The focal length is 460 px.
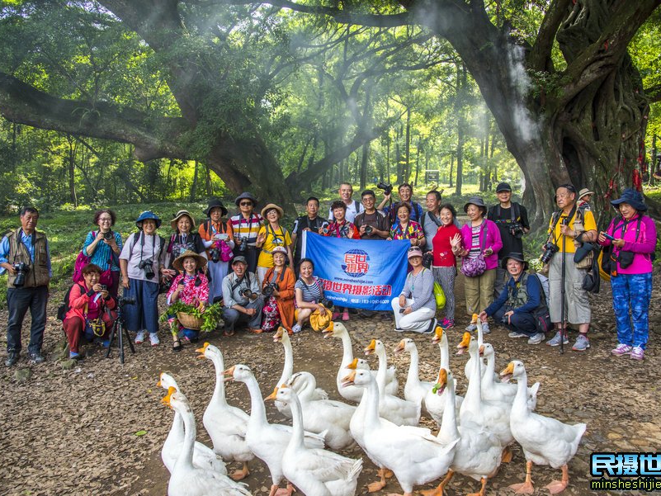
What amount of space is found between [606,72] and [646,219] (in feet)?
19.1

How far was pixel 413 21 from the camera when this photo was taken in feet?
39.8

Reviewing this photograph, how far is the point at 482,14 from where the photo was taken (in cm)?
1177

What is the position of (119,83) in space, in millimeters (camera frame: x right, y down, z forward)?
(-5961, -4630, 12806)

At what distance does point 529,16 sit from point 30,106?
1438 centimetres

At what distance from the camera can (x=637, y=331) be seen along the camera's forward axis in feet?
20.7

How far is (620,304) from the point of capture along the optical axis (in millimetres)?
6404

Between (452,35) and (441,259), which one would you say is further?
(452,35)

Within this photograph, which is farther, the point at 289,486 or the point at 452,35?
the point at 452,35

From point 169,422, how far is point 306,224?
4699 mm

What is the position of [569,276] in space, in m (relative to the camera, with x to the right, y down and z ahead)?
(3.48, 0.42, 6.72)

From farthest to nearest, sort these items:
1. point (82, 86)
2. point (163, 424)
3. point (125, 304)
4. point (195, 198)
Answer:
1. point (195, 198)
2. point (82, 86)
3. point (125, 304)
4. point (163, 424)

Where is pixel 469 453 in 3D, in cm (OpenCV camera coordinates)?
(110, 163, 365)

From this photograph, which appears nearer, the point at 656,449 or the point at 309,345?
the point at 656,449

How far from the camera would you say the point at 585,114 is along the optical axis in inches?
438

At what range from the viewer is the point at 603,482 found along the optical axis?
3.81 metres

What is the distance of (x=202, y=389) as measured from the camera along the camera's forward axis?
5.87 metres

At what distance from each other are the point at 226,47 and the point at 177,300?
6667mm

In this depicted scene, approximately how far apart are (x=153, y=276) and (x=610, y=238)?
6.77 metres

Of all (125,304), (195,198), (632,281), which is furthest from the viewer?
(195,198)

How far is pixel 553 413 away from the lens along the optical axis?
16.3 feet

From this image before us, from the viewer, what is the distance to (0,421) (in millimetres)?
5334

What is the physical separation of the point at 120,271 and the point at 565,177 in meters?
10.3
